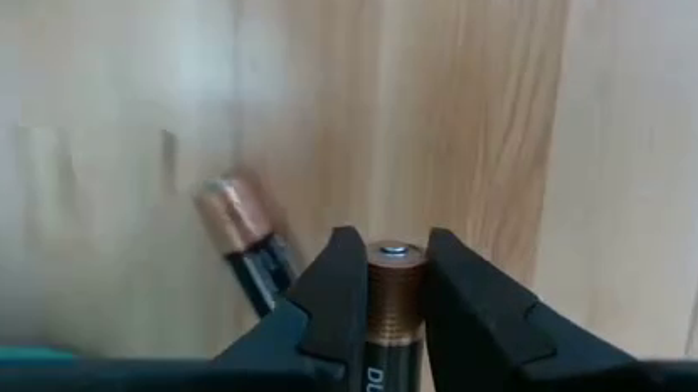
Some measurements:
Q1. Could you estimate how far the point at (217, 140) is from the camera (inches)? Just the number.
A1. 5.2

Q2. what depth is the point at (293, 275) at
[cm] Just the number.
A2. 13.4

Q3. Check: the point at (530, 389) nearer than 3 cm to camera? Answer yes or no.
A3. no

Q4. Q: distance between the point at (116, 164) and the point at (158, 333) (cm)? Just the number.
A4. 4.7

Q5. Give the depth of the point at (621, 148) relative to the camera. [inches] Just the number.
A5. 5.3

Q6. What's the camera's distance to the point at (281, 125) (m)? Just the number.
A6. 0.131

